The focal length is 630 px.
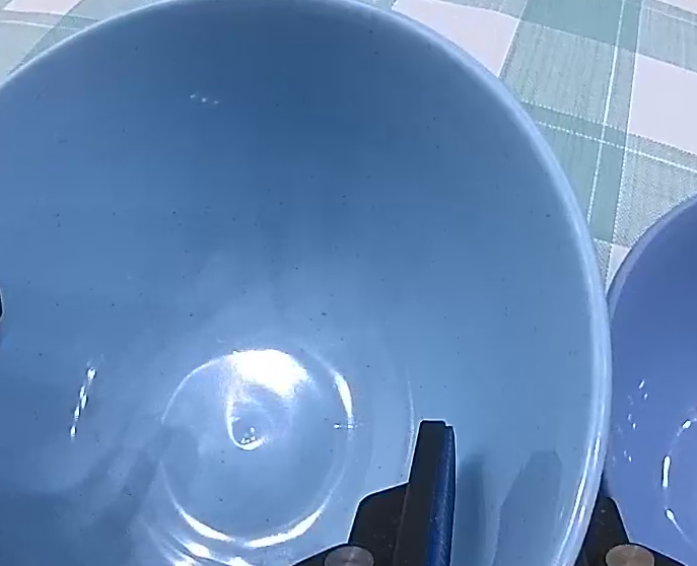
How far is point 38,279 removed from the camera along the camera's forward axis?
15.8cm

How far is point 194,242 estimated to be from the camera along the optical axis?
17.2cm

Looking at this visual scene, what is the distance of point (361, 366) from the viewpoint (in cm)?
16.1

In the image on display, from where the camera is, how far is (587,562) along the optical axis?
7.3 cm

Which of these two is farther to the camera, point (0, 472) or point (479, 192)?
point (0, 472)

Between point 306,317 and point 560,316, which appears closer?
point 560,316

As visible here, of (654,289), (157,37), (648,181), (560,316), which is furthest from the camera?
(648,181)

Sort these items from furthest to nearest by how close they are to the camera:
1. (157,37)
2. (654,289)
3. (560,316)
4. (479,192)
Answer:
(654,289) → (157,37) → (479,192) → (560,316)

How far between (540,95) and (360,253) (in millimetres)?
199

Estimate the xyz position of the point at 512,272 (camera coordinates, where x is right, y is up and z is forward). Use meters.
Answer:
(0.030, 0.002, 0.110)

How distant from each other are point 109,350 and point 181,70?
80 millimetres

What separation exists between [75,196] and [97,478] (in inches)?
3.00

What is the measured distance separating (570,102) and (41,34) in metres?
0.345

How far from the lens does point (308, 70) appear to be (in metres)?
0.139

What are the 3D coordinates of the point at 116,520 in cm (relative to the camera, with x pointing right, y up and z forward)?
(-6.7, -6.4, 15.6)

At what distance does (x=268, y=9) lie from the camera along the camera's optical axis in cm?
13.2

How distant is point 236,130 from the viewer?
15.6cm

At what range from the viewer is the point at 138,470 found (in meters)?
0.165

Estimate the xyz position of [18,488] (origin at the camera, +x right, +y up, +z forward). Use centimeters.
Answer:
(-9.0, -5.2, 14.3)

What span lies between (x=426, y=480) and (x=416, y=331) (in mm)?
55

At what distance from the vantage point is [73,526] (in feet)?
0.488

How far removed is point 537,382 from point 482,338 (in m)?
0.025
